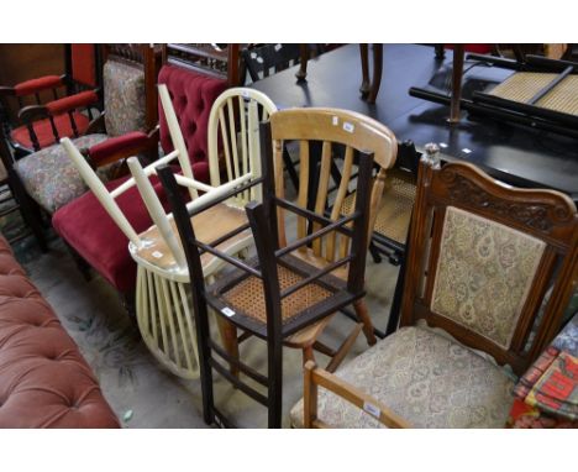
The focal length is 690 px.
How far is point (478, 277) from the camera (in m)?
1.53
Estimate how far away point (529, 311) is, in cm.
148.0
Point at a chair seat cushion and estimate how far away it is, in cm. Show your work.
Position in the image: (420, 383)
Endpoints: (299, 400), (511, 383)
Span in the image = √((511 − 299)² + (400 − 383)²) = 213 px
Real span ≈ 48.0 cm
Depth = focal length × real span ÷ span in the image = 690 × 48.0 ÷ 213 = 155.5 cm
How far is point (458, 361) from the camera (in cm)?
158.3
